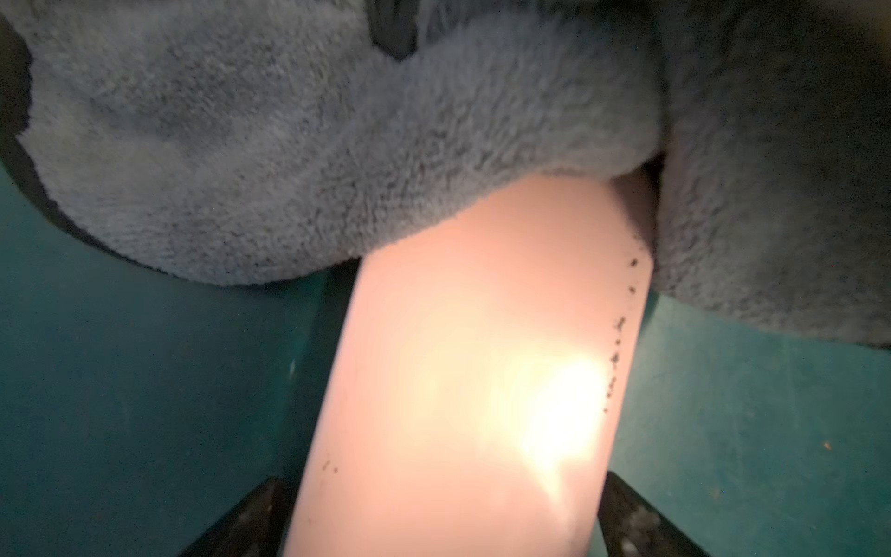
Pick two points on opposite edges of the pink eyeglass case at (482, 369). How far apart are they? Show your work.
Actual size ~ 7.0 cm
Endpoints: (341, 337), (622, 402)
Apparent size = sqrt((622 - 341)**2 + (402 - 337)**2) = 288 px
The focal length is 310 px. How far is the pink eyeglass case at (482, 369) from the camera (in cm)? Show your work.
Depth = focal length * actual size / apparent size = 310 * 7.0 / 288 = 7.5 cm
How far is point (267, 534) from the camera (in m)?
0.08
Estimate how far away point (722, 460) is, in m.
0.10
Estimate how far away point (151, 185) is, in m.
0.09
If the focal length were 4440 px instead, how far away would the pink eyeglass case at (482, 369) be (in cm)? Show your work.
Depth = focal length * actual size / apparent size = 4440 * 7.0 / 288 = 107.9 cm
